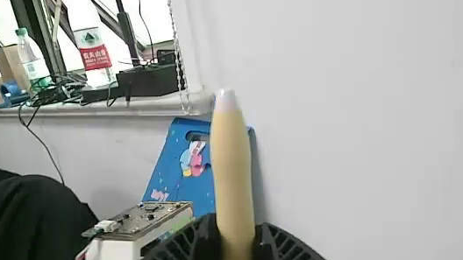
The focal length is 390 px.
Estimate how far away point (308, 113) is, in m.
0.54
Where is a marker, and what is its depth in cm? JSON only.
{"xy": [230, 144], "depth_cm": 11.7}
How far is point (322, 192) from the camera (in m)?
0.56
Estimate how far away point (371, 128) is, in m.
0.48
